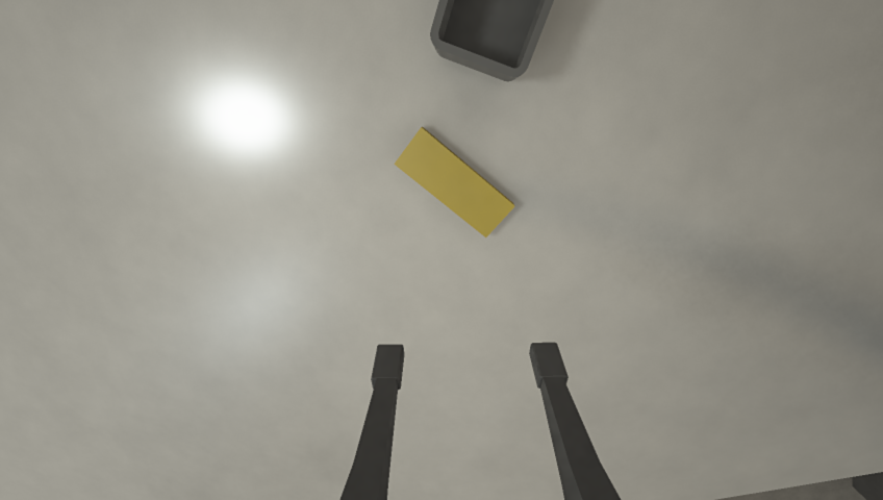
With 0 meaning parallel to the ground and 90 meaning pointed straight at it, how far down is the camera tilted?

68°

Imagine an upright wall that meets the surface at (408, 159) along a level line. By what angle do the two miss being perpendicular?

0°

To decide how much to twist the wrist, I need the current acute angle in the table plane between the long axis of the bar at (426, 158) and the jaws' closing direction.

40°

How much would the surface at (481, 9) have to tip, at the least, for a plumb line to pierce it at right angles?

0°

